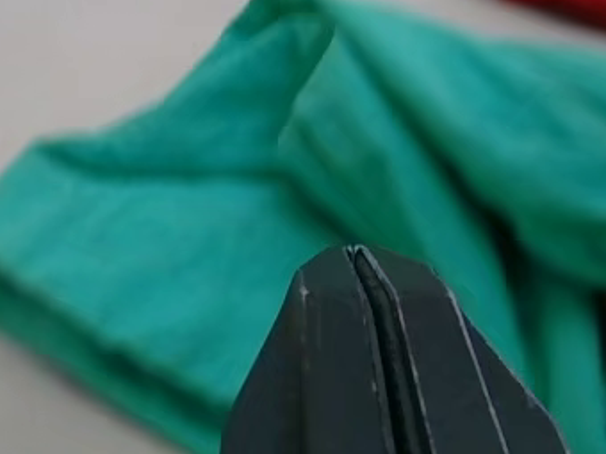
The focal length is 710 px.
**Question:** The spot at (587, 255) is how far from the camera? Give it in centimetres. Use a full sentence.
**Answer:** Along the camera's viewing axis, the spot at (587, 255) is 15.5 centimetres out.

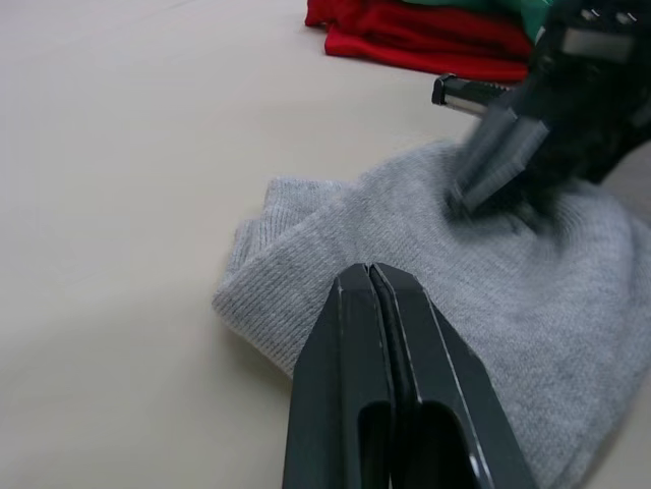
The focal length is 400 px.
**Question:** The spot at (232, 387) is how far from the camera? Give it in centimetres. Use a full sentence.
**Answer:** Along the camera's viewing axis, the spot at (232, 387) is 9.4 centimetres out.

